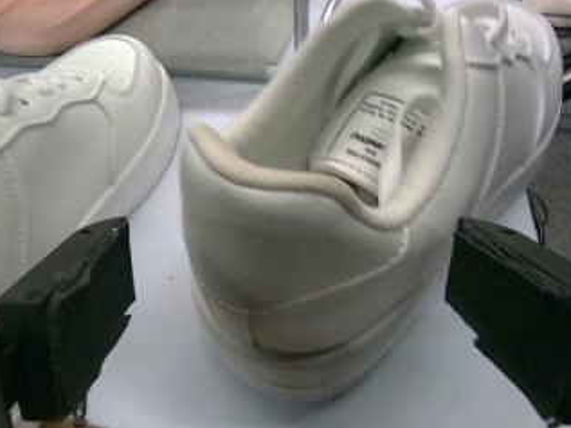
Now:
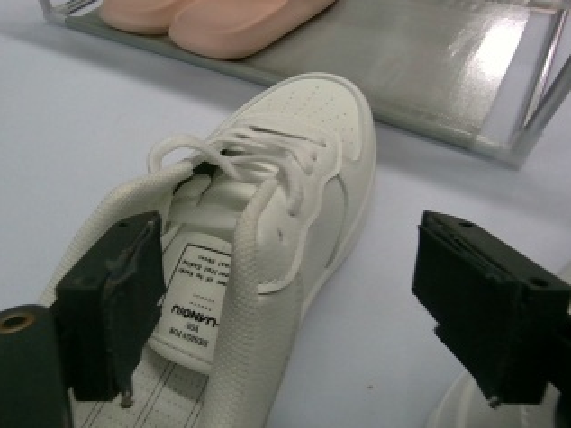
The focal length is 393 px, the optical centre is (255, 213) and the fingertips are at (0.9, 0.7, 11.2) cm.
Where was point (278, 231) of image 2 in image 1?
out of view
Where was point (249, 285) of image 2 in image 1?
out of view
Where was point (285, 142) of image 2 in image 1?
[28, 77]
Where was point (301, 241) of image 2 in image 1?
[10, 133]
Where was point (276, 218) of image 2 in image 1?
out of view
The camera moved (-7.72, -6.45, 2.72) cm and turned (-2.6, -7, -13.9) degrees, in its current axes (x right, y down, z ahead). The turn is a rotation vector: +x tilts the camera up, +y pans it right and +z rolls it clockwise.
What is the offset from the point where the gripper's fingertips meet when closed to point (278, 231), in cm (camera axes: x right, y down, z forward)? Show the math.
In image 1: out of view, so can't triangulate
Depth by eye ≈ 11.8 cm
Right of the camera = (x - centre x) · depth / focal length = (278 - 255) · 11.8 / 393 = 0.7 cm
Down from the camera = (y - centre y) · depth / focal length = (231 - 213) · 11.8 / 393 = 0.5 cm
From the fingertips = (right, down, depth) - fingertips = (0.7, 0.5, 11.8) - (0.9, 0.7, 11.2) = (-0.2, -0.2, 0.6) cm
Is that point where the fingertips would close? maybe
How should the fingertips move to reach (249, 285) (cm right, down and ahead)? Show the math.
In image 1: out of view, so can't triangulate
Depth by eye ≈ 10.5 cm
Right of the camera = (x - centre x) · depth / focal length = (249 - 255) · 10.5 / 393 = -0.2 cm
Down from the camera = (y - centre y) · depth / focal length = (285 - 213) · 10.5 / 393 = 1.9 cm
From the fingertips = (right, down, depth) - fingertips = (-0.2, 1.9, 10.5) - (0.9, 0.7, 11.2) = (-1.1, 1.2, -0.7) cm
Is that point where the fingertips would close? yes
